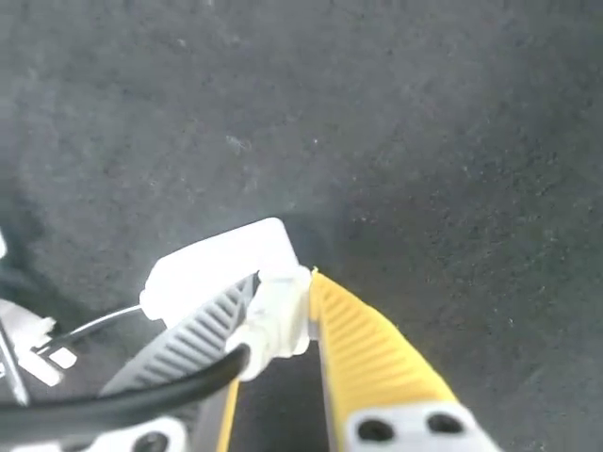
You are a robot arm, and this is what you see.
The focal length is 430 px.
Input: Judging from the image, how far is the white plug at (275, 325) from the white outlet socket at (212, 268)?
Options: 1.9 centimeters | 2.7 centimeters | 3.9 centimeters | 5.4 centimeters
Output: 3.9 centimeters
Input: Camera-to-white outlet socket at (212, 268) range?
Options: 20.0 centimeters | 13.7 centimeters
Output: 13.7 centimeters
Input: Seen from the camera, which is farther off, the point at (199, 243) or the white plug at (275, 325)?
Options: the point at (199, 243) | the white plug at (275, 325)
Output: the point at (199, 243)
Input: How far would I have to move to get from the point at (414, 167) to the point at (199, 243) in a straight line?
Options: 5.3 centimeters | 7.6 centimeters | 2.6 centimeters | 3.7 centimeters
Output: 7.6 centimeters
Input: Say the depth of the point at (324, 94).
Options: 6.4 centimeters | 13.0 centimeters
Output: 13.0 centimeters
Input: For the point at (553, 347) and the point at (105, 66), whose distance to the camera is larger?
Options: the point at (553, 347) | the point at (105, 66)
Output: the point at (553, 347)
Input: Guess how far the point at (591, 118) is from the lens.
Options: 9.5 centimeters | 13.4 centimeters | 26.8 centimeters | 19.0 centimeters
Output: 13.4 centimeters
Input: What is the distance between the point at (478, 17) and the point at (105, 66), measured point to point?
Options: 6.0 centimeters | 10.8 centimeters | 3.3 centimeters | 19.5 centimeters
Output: 10.8 centimeters
